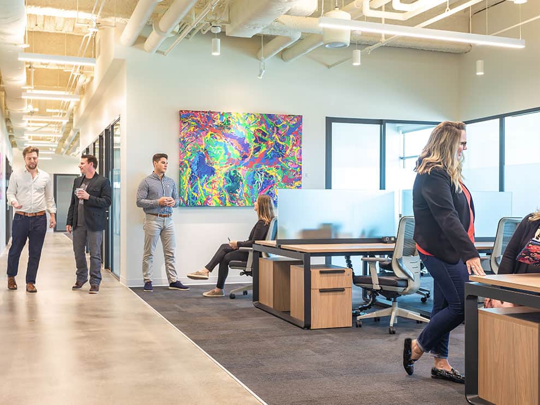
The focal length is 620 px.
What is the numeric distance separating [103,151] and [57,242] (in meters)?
6.58

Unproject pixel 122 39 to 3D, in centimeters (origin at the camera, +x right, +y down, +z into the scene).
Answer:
(-169, -187, 714)

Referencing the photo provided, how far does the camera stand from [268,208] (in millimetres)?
6457

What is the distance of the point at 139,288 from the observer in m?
7.16

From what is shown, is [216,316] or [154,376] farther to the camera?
[216,316]

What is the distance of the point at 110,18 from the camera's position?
7.26 metres

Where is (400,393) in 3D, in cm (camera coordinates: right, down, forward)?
(68, 100, 326)

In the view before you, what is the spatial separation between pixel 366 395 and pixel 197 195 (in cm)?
475

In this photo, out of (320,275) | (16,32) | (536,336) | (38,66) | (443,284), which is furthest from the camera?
(38,66)

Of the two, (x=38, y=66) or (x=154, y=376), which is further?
(x=38, y=66)

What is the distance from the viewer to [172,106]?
24.9 ft

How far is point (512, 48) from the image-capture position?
7.98 meters

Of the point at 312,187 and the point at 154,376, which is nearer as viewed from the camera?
the point at 154,376

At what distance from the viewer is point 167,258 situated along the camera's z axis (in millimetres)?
7179

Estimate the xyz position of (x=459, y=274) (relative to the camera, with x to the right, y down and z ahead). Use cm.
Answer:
(100, 38, 327)

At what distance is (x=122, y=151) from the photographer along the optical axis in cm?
768

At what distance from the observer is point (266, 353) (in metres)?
4.12

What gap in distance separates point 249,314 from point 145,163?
274 cm

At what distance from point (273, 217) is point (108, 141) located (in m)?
3.82

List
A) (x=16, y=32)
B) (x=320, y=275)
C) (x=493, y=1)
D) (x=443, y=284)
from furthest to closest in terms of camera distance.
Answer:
(x=493, y=1), (x=16, y=32), (x=320, y=275), (x=443, y=284)

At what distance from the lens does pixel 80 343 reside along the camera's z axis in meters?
4.30

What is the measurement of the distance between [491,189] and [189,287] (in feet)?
13.7

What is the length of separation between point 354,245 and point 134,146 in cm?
324
